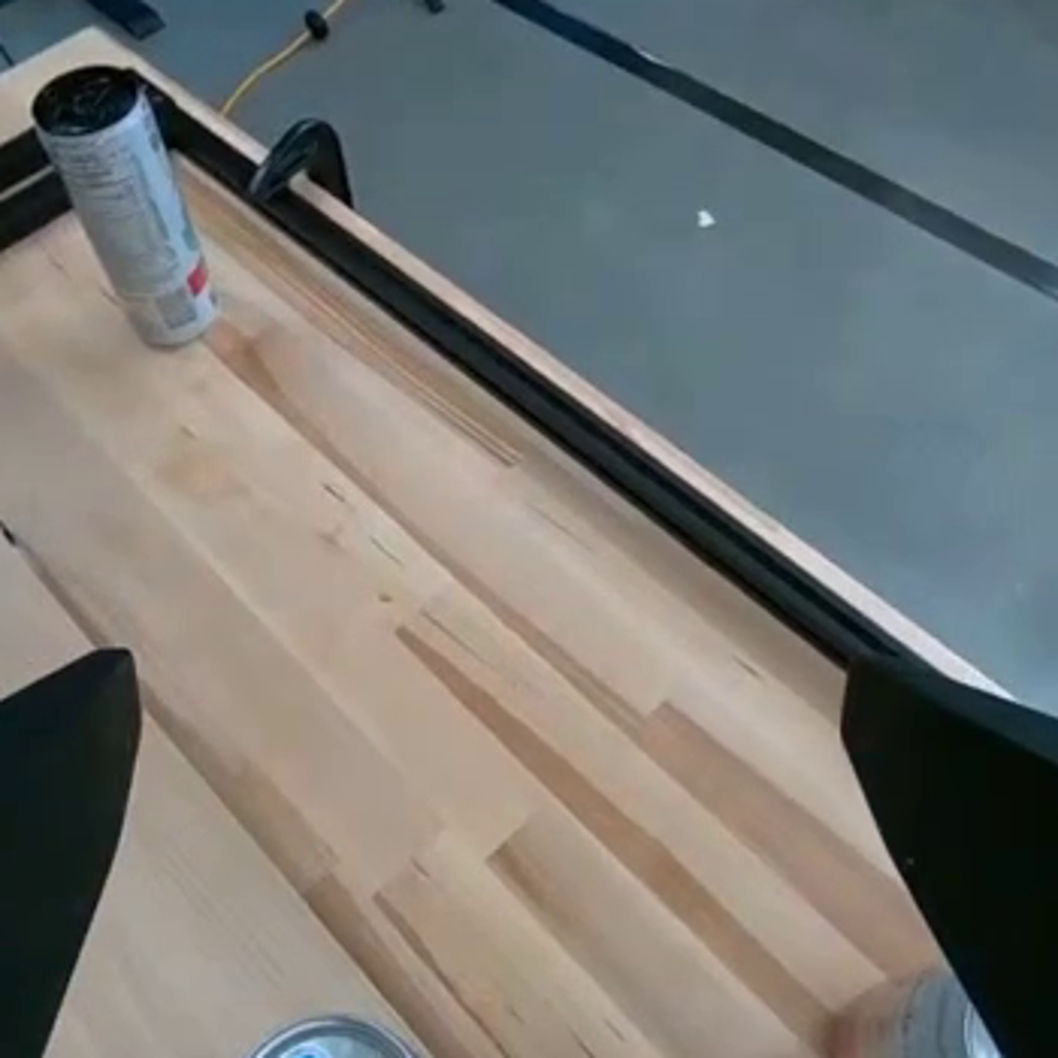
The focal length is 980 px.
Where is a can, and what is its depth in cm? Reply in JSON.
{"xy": [92, 113], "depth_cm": 48.7}
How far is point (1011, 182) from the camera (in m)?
1.858
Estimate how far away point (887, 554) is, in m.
1.459
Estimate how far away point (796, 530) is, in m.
1.492
